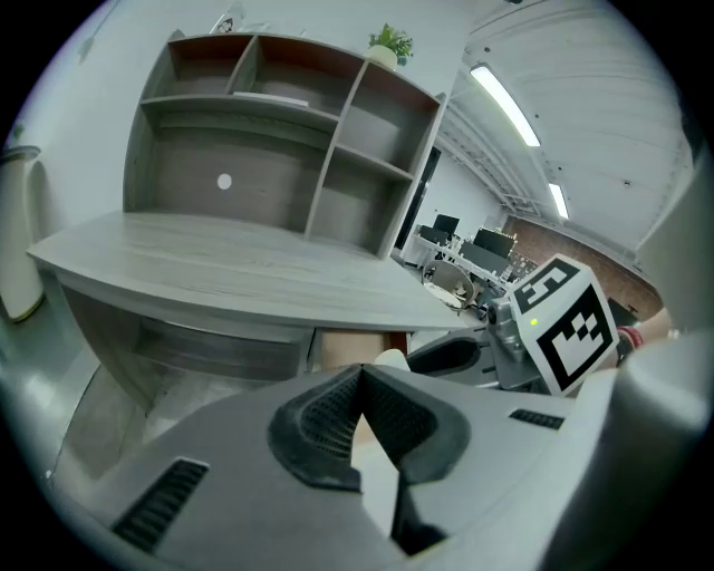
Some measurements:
Query: How far from the camera would you say the drawer near x=350, y=346 is?
A) 31.1cm
B) 55.0cm
C) 17.5cm
Result: A)
Query: How far from the camera would you say the surface at x=423, y=292 is?
A) 19.7cm
B) 71.4cm
C) 10.3cm
D) 37.5cm
Result: D)
Query: How far from the camera would you say the surface at x=399, y=201 is?
A) 47.4cm
B) 89.0cm
C) 314.3cm
D) 167.3cm
Result: A)
Query: How far from the camera would you say the surface at x=308, y=148 is?
A) 39.8cm
B) 21.4cm
Result: A)
